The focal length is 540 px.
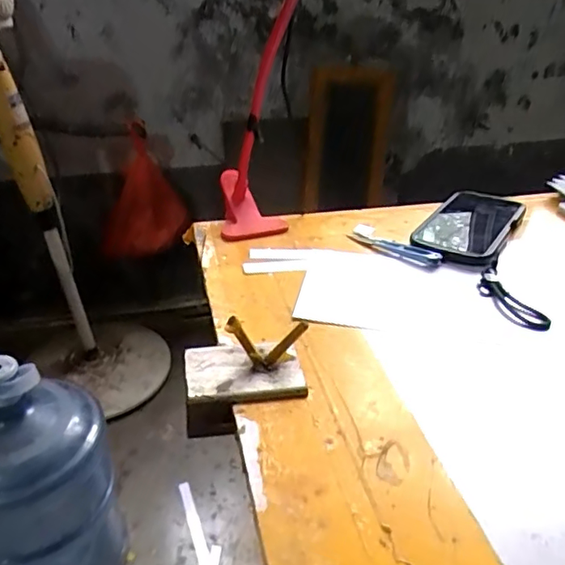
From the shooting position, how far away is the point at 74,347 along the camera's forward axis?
1.454 meters

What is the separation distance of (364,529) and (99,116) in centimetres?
136.2

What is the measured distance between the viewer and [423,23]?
5.324ft

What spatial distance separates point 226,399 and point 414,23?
5.275 ft

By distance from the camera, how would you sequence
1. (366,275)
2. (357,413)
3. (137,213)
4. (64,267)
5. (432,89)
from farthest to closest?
(432,89)
(137,213)
(64,267)
(366,275)
(357,413)

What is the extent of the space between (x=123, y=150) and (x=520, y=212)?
1.123 m

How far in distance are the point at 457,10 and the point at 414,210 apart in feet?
4.114

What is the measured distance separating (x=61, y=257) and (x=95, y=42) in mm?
547

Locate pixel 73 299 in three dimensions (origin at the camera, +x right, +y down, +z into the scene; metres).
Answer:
(-0.516, 0.043, 1.328)

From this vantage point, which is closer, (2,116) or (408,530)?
(408,530)

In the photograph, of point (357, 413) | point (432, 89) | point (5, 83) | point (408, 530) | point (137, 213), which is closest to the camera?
point (408, 530)

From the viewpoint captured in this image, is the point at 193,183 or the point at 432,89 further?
the point at 432,89

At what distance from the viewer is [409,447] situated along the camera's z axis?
33.3 cm

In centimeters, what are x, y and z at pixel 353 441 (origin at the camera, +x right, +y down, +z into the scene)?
(4.3, 9.6, 33.4)

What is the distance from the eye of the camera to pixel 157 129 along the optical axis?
4.778 feet

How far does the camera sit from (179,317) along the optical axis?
1586mm

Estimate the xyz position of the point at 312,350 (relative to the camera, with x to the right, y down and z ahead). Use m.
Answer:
(0.022, 0.051, 0.412)

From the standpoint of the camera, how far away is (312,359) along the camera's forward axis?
40.0cm

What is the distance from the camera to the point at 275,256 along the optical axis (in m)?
0.545

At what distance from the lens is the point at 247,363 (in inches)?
15.29

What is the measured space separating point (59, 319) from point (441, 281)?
1.332m

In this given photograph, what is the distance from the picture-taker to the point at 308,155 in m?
1.462

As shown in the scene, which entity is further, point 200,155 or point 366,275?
point 200,155
